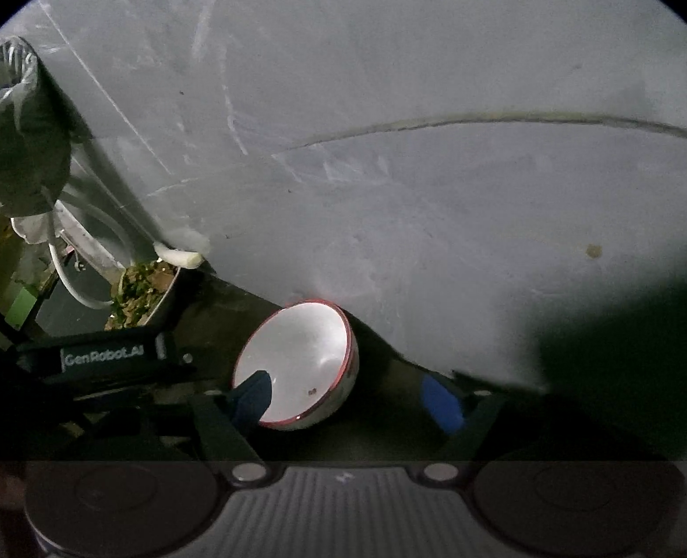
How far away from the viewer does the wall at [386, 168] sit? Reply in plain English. It's about 7.5 cm away.
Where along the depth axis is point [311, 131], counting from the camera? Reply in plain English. It's about 8.0 cm away.
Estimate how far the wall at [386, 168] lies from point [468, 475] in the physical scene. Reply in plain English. Roughly 6.9 cm in a straight line.
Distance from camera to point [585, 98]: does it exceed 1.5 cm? yes
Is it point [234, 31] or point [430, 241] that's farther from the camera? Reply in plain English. Point [430, 241] is the farther one.
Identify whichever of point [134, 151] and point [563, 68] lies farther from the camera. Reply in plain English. I'd go with point [134, 151].
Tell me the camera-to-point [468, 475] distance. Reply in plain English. The depth is 4.9 cm.
